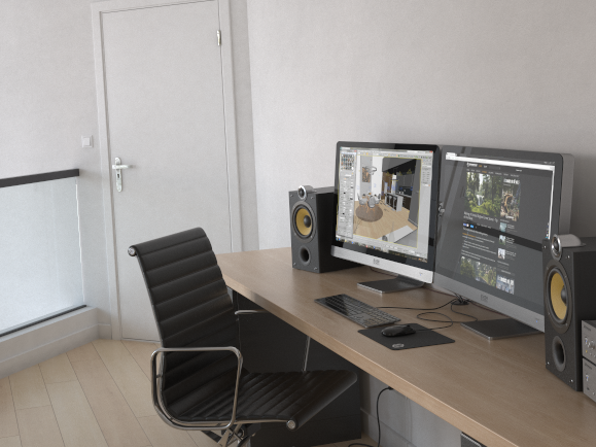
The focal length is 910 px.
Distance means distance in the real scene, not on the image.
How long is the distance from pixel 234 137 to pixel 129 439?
1912mm

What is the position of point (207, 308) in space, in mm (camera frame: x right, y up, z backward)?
(-331, -308, -3326)

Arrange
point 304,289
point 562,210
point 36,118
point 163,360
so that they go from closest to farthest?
point 562,210 → point 163,360 → point 304,289 → point 36,118

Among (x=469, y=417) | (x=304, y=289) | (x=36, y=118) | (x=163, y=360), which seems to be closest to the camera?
(x=469, y=417)

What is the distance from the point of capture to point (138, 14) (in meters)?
5.41

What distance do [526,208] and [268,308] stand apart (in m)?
1.11

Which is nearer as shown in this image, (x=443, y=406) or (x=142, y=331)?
(x=443, y=406)

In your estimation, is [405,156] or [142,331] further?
[142,331]

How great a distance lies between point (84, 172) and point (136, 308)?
0.92 m

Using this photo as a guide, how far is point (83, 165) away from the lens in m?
5.73

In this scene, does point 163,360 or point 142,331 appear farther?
point 142,331

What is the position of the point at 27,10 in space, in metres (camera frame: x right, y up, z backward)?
(-1.76, 1.38, -5.75)

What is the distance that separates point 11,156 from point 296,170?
7.74 feet

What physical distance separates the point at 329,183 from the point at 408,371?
1.91m

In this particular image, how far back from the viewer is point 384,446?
388cm

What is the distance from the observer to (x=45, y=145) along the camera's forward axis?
5.84 metres

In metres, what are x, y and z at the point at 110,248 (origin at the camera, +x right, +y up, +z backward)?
(-1.19, -0.16, -5.72)

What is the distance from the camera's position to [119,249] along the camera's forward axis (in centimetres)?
570

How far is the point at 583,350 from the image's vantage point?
7.02 ft

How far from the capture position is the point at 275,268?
12.8ft

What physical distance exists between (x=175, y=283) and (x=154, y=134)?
8.01 feet

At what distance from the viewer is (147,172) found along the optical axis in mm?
5536

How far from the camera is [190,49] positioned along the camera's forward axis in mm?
5292
